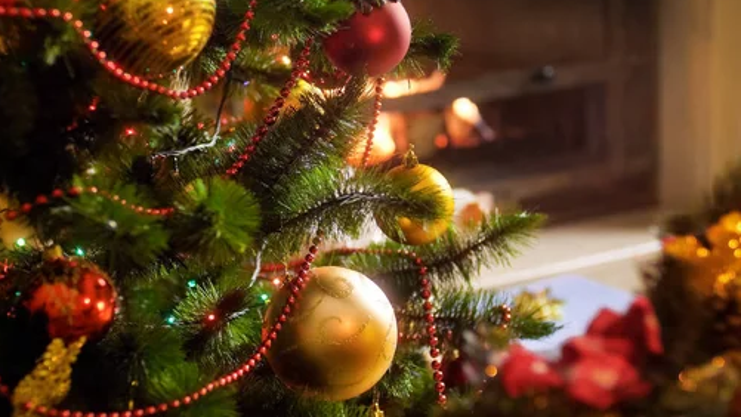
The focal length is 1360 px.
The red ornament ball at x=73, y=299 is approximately 6.4 centimeters in width.
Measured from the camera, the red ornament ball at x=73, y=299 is 99.2 centimeters away.
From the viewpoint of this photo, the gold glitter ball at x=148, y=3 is 98.8 centimeters away.
